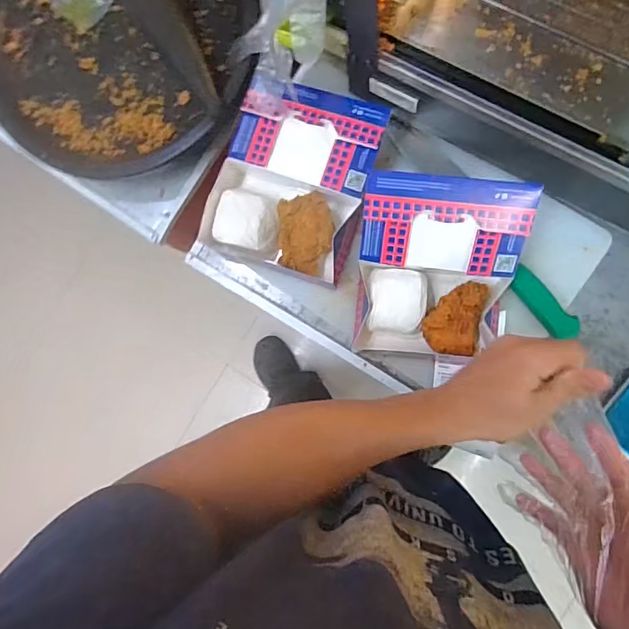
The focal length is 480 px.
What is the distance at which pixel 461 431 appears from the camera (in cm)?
39.1

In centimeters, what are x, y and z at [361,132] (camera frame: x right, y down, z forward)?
(5.4, -20.8, 55.1)

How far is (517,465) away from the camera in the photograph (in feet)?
1.445

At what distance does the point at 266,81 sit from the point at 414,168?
218 mm

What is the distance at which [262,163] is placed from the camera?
1.906 ft

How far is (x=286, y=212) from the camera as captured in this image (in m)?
0.595

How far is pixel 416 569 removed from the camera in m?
0.348

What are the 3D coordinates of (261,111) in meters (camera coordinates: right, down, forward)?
(-0.063, -0.243, 0.572)

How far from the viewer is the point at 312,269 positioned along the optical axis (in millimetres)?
606

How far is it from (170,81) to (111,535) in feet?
1.787

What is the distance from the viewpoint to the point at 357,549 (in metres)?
0.326

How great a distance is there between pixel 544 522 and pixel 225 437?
29.4cm

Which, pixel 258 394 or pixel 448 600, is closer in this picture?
pixel 448 600

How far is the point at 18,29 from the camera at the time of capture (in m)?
0.628

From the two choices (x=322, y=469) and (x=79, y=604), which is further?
(x=322, y=469)

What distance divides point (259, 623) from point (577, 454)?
0.294 m

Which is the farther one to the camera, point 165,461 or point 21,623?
point 165,461

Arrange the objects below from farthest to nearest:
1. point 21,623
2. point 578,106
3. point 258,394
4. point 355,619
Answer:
point 258,394, point 578,106, point 355,619, point 21,623

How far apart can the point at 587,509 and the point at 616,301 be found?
303 millimetres

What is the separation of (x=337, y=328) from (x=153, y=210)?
0.987 feet

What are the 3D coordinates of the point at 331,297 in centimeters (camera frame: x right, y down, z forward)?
(2.3, -2.2, 62.4)

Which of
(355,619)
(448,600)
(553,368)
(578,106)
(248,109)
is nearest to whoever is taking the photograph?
(355,619)

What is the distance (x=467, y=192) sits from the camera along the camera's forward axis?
0.494 metres
